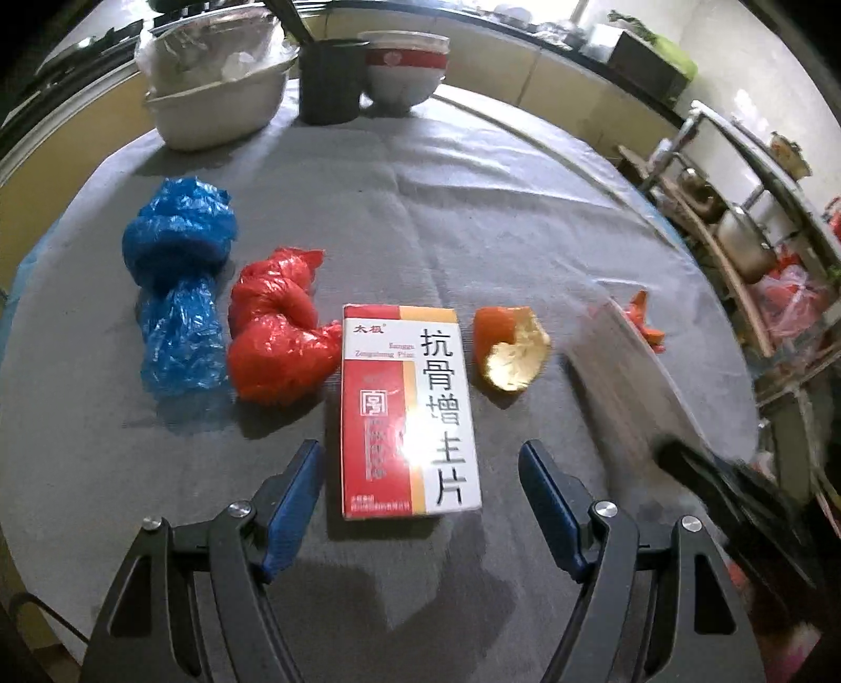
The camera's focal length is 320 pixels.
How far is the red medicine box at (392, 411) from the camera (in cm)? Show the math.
True size ~ 4.7 cm
Edges: (340, 412), (471, 410)
Apparent size = sqrt((471 - 340)**2 + (412 - 410)**2) = 131 px
Distance = focal length * true size / apparent size = 320 * 4.7 / 131 = 11.5 cm
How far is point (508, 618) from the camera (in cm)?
12.0
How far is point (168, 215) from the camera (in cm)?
11.4
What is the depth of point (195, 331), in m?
0.115
